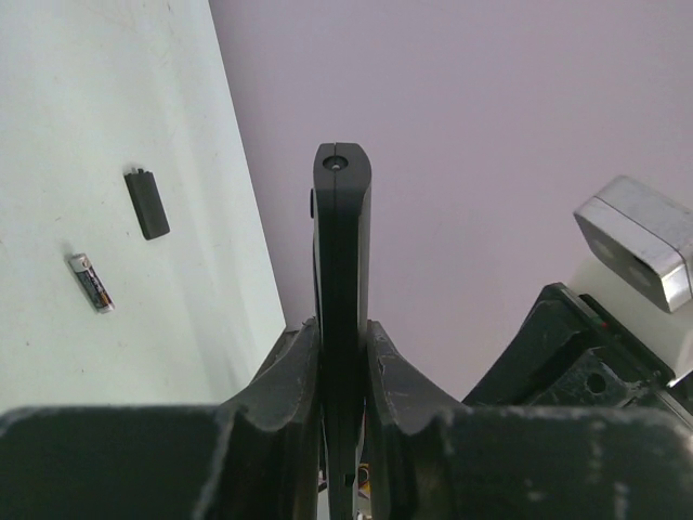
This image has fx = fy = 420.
1. Which of these two is further from the camera: the spot at pixel (351, 18), the spot at pixel (10, 310)?
The spot at pixel (351, 18).
2. Checking: how far is the spot at pixel (456, 334) from the spot at pixel (10, 310)? (Unit: centimeters)
~69.4 cm.
3. Between the spot at pixel (646, 137) and the spot at pixel (343, 204), what's closest to the camera?
The spot at pixel (343, 204).
4. Where along the depth axis is the spot at pixel (479, 107), counting from the camera? (Unit: centimeters)
~71.0 cm.
5. Please compute the straight-line distance between the spot at pixel (453, 261) and the spot at pixel (351, 18). (Unit: centimeters)
~44.9 cm.
6. So how far away from us is the spot at pixel (453, 261) in this picture? (Unit: centimeters)
~76.5 cm.
